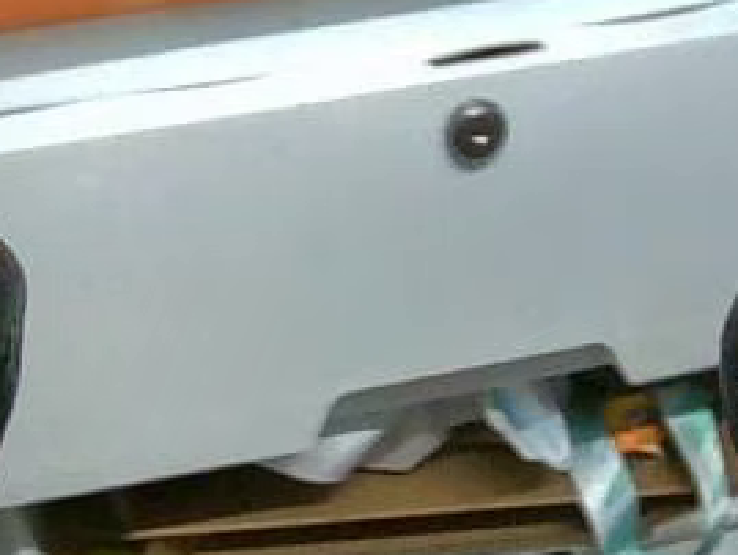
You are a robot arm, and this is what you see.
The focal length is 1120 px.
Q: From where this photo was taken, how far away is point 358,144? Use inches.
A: 14.9 in
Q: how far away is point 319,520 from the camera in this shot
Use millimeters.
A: 489 mm
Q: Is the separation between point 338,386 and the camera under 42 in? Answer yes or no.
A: Yes
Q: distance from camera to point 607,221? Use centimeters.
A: 42.6 cm
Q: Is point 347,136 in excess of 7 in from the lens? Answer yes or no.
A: Yes
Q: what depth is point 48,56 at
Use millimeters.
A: 361 mm
